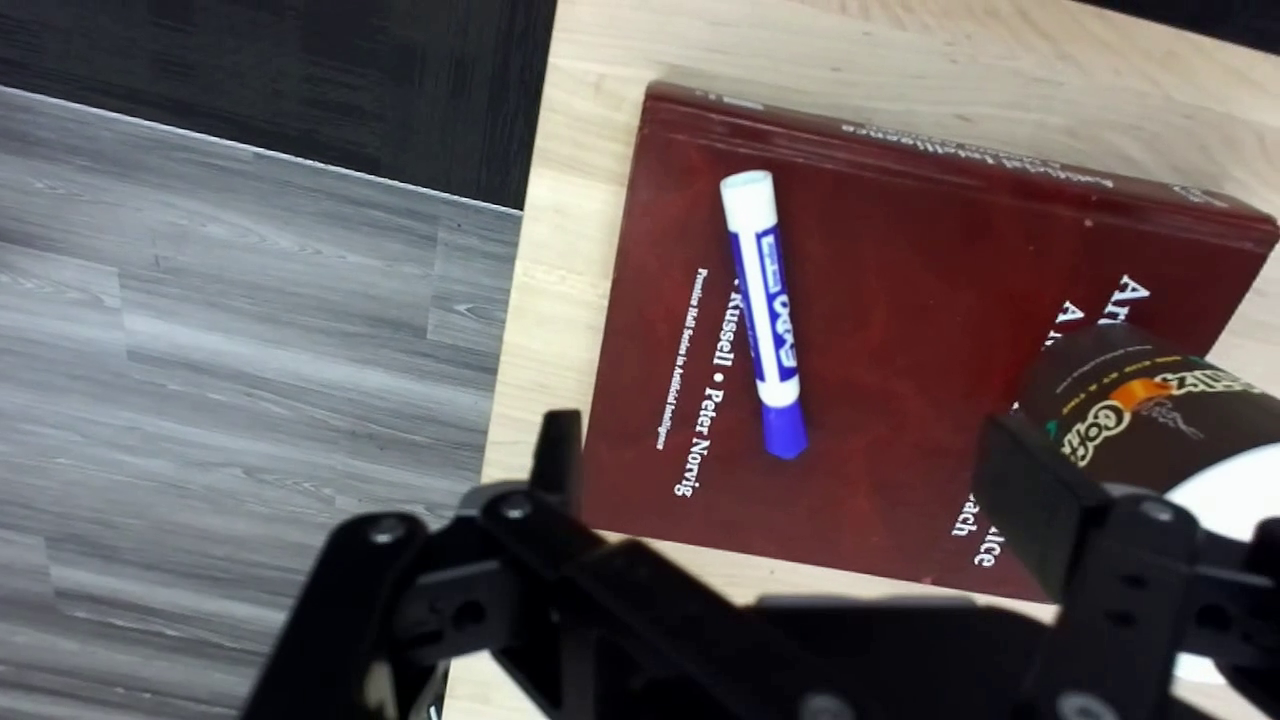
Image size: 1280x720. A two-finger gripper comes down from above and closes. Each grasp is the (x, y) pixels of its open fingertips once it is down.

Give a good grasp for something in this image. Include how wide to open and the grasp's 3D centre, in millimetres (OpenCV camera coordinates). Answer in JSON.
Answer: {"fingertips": [[719, 329], [816, 313]], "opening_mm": 39, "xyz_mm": [50, -16, 294]}

